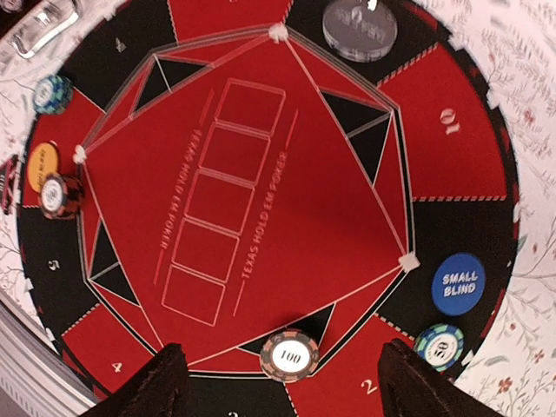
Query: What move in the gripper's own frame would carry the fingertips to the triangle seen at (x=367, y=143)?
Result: 6.3 cm to the right; 4.2 cm up; 13.9 cm forward.
